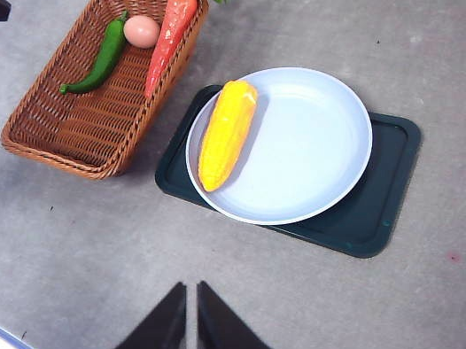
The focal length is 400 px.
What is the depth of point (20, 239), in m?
0.52
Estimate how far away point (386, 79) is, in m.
0.46
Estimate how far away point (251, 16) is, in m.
0.57
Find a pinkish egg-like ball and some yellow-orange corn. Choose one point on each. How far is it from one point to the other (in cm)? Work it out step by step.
Pinkish egg-like ball: pixel (140, 31), depth ≈ 55.4 cm
Yellow-orange corn: pixel (227, 133), depth ≈ 43.6 cm
Offset across the image ≈ 19.3 cm
Depth offset = 55.4 - 43.6 = 11.8 cm
Straight-line distance = √(offset across the image² + depth offset²) = √(19.3² + 11.8²) = 22.6 cm
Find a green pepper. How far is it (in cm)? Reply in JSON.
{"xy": [101, 58], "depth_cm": 56.1}
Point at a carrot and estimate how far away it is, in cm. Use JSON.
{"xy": [169, 34], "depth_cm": 50.4}
